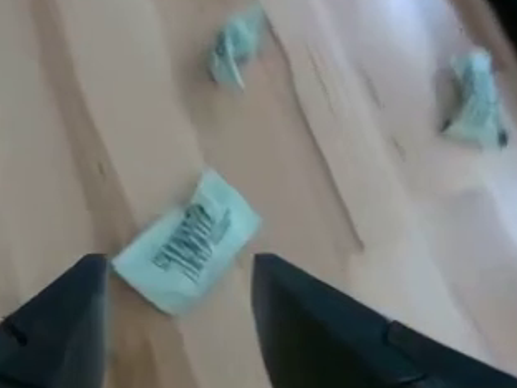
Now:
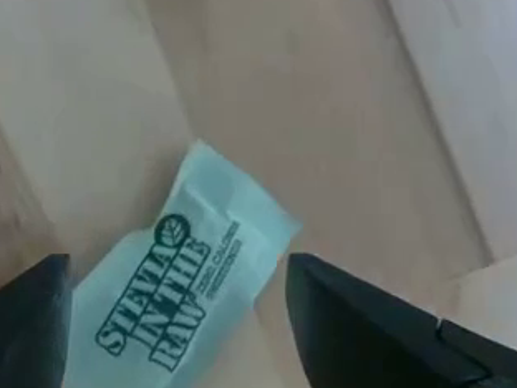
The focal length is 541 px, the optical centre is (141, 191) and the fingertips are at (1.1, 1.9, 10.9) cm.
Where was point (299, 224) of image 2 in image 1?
[261, 218]
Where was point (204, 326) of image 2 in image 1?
[212, 261]
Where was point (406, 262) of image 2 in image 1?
[318, 244]
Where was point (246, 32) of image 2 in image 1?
[235, 120]
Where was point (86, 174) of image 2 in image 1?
[150, 179]
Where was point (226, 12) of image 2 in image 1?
[225, 109]
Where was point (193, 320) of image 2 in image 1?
[206, 256]
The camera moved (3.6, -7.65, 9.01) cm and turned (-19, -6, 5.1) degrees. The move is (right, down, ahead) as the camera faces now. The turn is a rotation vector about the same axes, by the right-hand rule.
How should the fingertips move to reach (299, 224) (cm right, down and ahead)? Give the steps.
In image 1: (261, 218)
Lens distortion: small
With the camera's turn undone = (261, 218) rotated by (19, 6, -5.1) degrees = (323, 18)
Parallax in y = 18 − 224 = -206 px
Pixels from centre = 18 − 191 = -173 px
Depth = (focal length × move down − pixels from centre × move ahead) ÷ parallax = (541 × (-7.65) − (-173) × 9.01) ÷ (-206) = (-4138.65 − (-1558.73)) ÷ (-206) = -2579.92 ÷ (-206) = 12.5 cm
Right of the camera = (x − centre x) × depth ÷ focal length = (299 − 141) × 12.5 ÷ 541 = 3.7 cm
Down from the camera = (y − centre y) × depth ÷ focal length = (224 − 191) × 12.5 ÷ 541 = 0.8 cm
From the fingertips = (right, down, depth) − fingertips = (3.7, 0.8, 12.5) − (1.1, 1.9, 10.9) = (2.6, -1.1, 1.6) cm
Between the fingers? no
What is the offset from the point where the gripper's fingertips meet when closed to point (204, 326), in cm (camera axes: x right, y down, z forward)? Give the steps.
In image 1: (212, 261)
Lens distortion: small
With the camera's turn undone = (212, 261) rotated by (19, 6, -5.1) degrees = (271, 70)
Parallax in y = 70 − 326 = -256 px
Pixels from centre = 70 − 191 = -121 px
Depth = (focal length × move down − pixels from centre × move ahead) ÷ parallax = (541 × (-7.65) − (-121) × 9.01) ÷ (-256) = (-4138.65 − (-1090.21)) ÷ (-256) = -3048.44 ÷ (-256) = 11.9 cm
Right of the camera = (x − centre x) × depth ÷ focal length = (204 − 141) × 11.9 ÷ 541 = 1.4 cm
Down from the camera = (y − centre y) × depth ÷ focal length = (326 − 191) × 11.9 ÷ 541 = 3.0 cm
From the fingertips = (right, down, depth) − fingertips = (1.4, 3.0, 11.9) − (1.1, 1.9, 10.9) = (0.3, 1.1, 1.0) cm
Between the fingers? maybe
